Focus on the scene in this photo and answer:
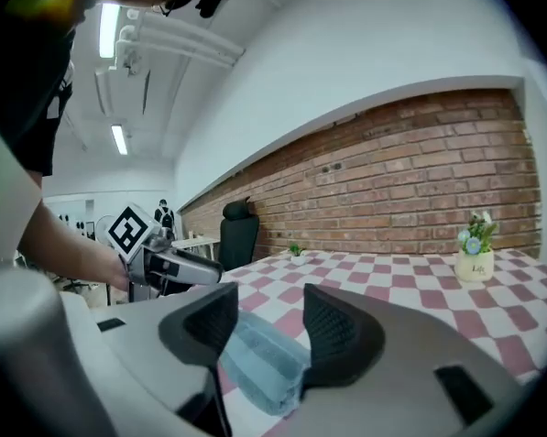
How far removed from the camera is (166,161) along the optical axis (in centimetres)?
347.0

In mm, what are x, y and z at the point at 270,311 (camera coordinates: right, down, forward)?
(-7, 222, 291)

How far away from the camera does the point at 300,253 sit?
1.925ft

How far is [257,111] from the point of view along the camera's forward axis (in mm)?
862

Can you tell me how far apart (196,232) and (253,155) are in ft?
7.482

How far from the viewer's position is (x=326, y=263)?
0.562 m

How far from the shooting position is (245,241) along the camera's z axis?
1022mm

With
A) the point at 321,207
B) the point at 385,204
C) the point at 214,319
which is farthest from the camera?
the point at 321,207

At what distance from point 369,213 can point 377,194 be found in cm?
9.1

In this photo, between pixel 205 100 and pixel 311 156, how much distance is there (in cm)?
220.9

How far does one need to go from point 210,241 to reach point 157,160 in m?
3.767

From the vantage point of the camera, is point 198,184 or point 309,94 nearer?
point 309,94

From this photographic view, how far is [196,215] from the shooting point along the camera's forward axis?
2.495 metres

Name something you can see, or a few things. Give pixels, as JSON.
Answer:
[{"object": "towel", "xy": [258, 357]}]

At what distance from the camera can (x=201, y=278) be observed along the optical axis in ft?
0.608

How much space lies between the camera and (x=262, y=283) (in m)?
0.451

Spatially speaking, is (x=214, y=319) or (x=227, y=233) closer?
(x=214, y=319)

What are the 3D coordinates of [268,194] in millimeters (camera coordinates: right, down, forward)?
(-35, -182, 1037)
